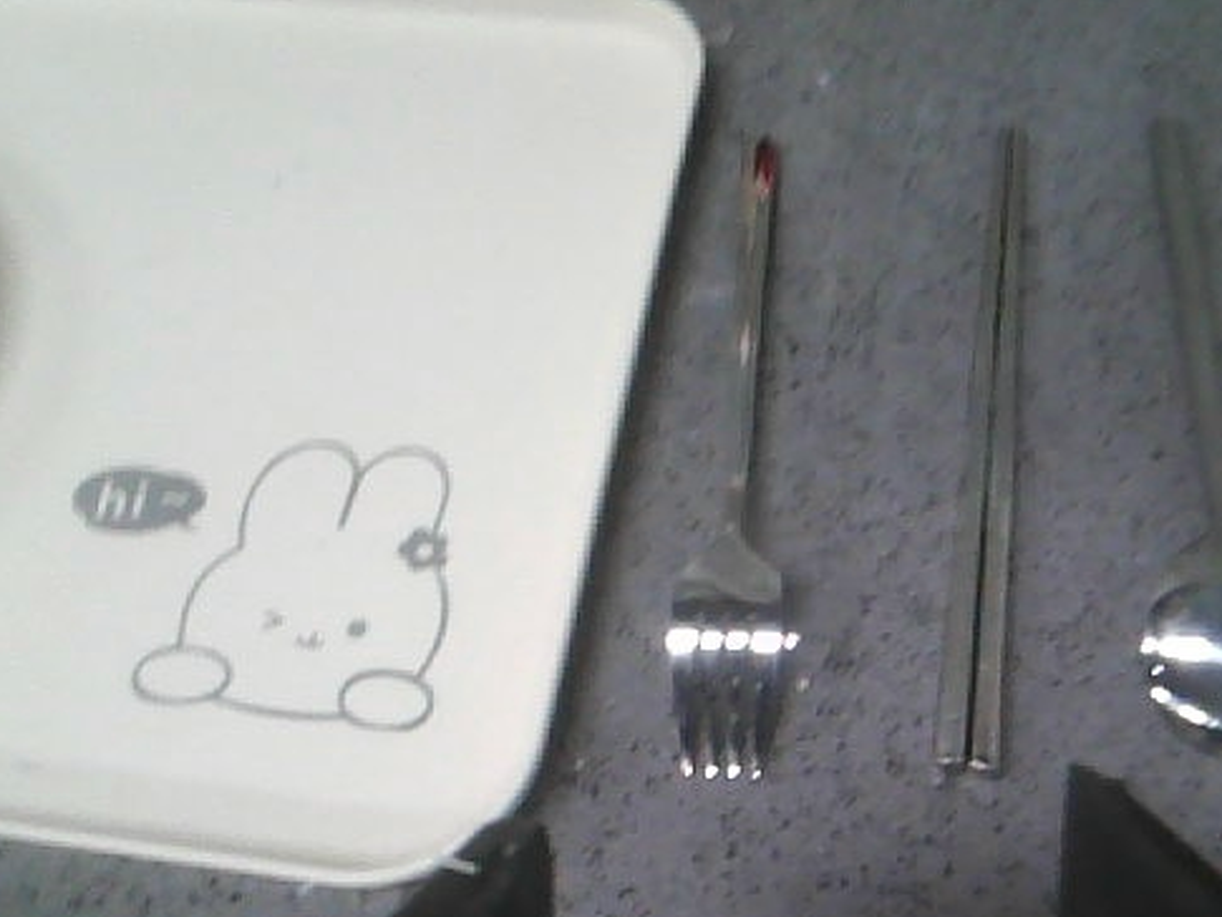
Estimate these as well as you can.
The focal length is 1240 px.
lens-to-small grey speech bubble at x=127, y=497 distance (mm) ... 297
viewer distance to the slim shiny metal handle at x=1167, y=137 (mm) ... 337
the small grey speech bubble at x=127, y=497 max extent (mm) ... 31
